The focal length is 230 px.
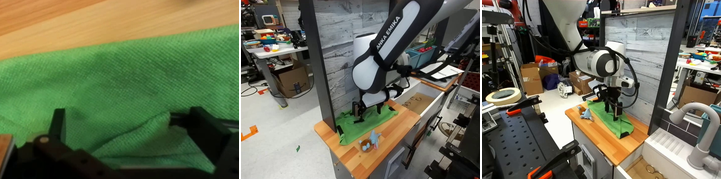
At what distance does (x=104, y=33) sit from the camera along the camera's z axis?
0.554 ft

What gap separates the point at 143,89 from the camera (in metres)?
0.168

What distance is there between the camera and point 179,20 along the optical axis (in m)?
0.169

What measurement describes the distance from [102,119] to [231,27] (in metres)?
0.107

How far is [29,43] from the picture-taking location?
171 mm

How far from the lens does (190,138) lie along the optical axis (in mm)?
177

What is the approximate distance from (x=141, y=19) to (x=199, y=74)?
56 millimetres

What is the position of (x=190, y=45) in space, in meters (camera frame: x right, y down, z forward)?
(0.045, -0.029, 0.155)

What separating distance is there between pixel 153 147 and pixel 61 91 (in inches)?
3.24

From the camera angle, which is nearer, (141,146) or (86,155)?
(86,155)

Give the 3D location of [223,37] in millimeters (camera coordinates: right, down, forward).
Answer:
(66, -34, 156)

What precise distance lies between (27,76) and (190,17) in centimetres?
12.3

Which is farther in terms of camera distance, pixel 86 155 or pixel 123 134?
pixel 123 134

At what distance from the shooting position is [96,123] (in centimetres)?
17.3

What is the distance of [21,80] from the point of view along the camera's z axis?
157 millimetres

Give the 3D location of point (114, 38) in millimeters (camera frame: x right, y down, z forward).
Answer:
(-4, -38, 170)

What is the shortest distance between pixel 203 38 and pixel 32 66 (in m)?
0.116

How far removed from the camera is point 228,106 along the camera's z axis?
0.172m

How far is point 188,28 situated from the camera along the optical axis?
6.73 inches

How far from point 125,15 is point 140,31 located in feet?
0.051
